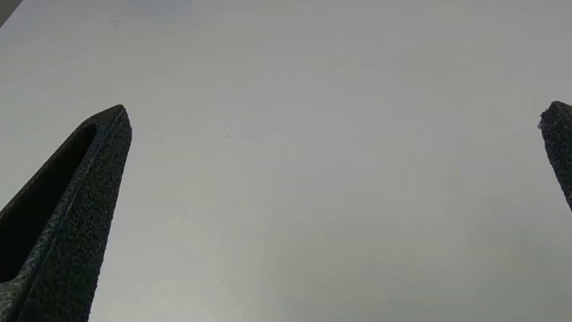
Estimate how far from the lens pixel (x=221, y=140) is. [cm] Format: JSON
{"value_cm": 31.1}
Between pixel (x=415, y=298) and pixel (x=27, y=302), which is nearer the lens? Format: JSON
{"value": "pixel (x=27, y=302)"}
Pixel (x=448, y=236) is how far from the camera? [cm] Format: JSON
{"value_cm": 24.5}
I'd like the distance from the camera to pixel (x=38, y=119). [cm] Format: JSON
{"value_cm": 35.1}
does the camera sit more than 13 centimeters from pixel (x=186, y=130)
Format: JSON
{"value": true}
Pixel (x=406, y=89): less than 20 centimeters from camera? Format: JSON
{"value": false}
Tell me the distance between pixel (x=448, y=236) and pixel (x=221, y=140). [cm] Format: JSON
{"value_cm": 14.1}
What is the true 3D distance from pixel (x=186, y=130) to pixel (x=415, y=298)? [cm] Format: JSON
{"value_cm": 17.1}
